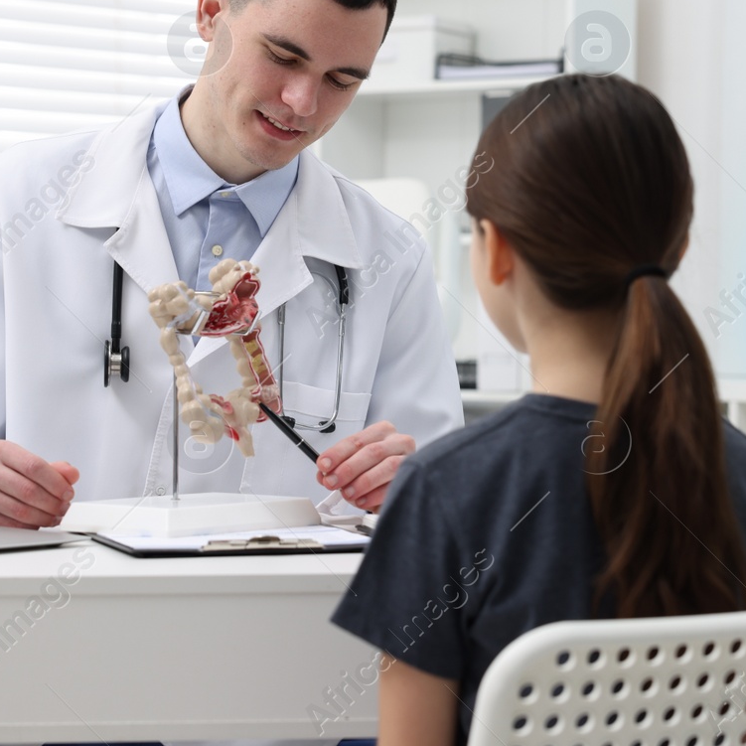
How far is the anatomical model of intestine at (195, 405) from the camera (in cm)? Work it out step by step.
Edges: (220, 261), (252, 456)
Actual span ≈ 20.7 cm
Span in the image = √((252 − 220)² + (456 − 261)²) = 198 px
Focal length ≈ 1420 px
Distance from the camera = focal length × actual span / span in the image = 1420 × 20.7 / 198 = 148.5 cm
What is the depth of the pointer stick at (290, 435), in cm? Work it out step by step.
Edges: (259, 402), (318, 459)
Actual span ≈ 9.0 cm
Span in the image = √((318 − 259)² + (459 − 402)²) = 82 px
Distance from the camera = focal length × actual span / span in the image = 1420 × 9.0 / 82 = 155.9 cm
